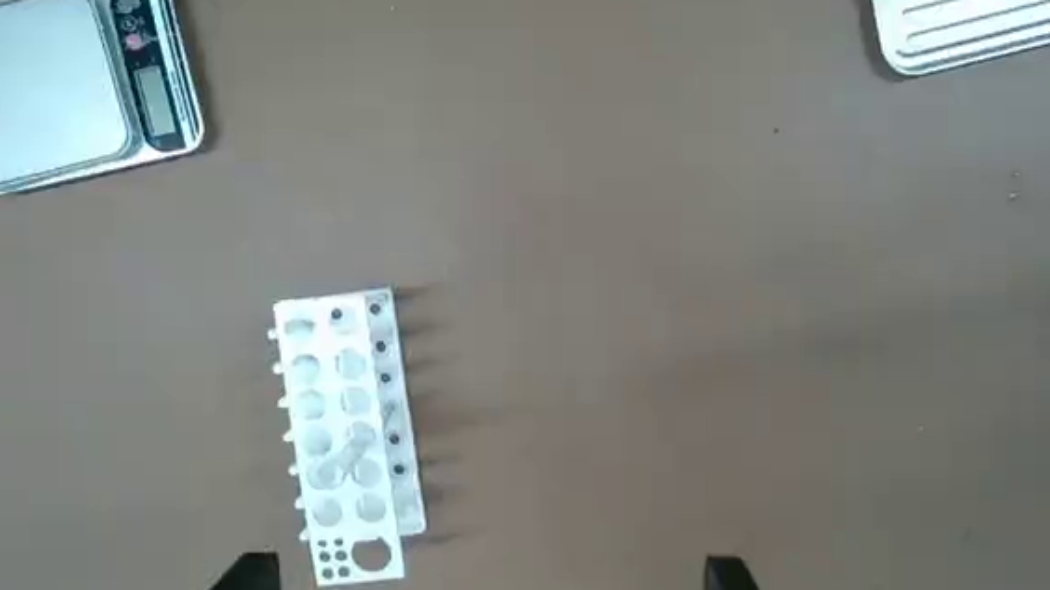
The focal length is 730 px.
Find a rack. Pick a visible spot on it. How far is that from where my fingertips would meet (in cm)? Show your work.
Where the fingertips would meet: at (497, 566), depth: about 15.6 cm
Rack: at (343, 438), depth: about 54.9 cm
Forward = object depth - fingertip depth = 54.9 - 15.6 = 39.3 cm
Right of the fingertips: about -13.8 cm
Down from the fingertips: about 3.0 cm
Distance = sqrt(forward^2 + right^2 + down^2) = sqrt(39.3^2 + (-13.8)^2 + 3.0^2) = 41.8 cm
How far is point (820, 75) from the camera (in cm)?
59.9
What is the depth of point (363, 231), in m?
0.62
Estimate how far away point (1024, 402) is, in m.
0.62
